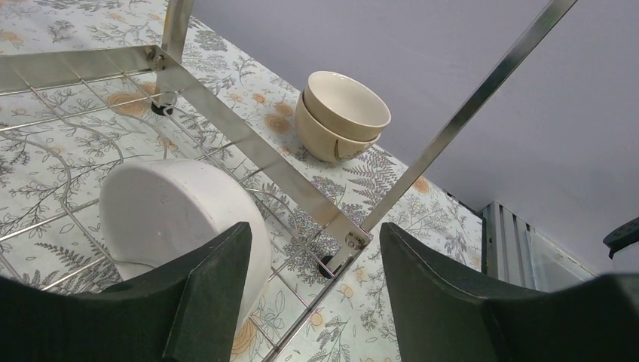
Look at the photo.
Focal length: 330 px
**Which way to the white bowl @ (347, 107) from the tool tip, left or right?**
Right.

**Tell me how much farther the gripper must advance to line up with the white bowl @ (347, 107). Measure in inches.**
10.7 in.

